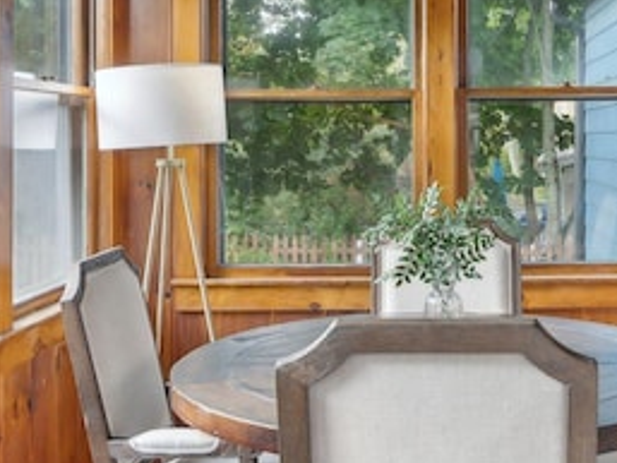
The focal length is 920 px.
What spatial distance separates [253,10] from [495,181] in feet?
3.75

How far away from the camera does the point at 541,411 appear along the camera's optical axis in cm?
139

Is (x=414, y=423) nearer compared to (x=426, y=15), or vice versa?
(x=414, y=423)

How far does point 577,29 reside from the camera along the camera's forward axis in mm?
3372

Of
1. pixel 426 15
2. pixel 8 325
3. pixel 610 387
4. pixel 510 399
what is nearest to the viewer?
pixel 510 399

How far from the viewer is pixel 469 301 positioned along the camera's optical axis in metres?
2.82

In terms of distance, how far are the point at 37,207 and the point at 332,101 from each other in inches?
44.7

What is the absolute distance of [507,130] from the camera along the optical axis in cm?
346

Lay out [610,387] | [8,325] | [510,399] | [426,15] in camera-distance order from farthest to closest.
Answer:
[426,15] > [8,325] > [610,387] > [510,399]

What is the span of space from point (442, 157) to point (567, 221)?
56 centimetres

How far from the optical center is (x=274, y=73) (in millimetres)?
3563

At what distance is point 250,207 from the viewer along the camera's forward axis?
3.61 m

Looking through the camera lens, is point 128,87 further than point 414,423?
Yes

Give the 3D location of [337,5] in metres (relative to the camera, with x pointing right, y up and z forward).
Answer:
(0.11, 0.87, 3.50)

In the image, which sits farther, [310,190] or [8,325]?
[310,190]

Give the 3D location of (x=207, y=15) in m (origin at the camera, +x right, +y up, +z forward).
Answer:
(-0.38, 0.83, 3.56)

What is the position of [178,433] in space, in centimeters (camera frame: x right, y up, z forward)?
(-27, -43, 207)

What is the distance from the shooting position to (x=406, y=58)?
3487mm

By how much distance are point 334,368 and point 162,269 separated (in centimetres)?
192

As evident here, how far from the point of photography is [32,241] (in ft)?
9.90

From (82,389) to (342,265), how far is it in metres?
1.59

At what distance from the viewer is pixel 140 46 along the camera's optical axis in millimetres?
3554

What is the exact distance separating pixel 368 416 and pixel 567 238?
88.4 inches
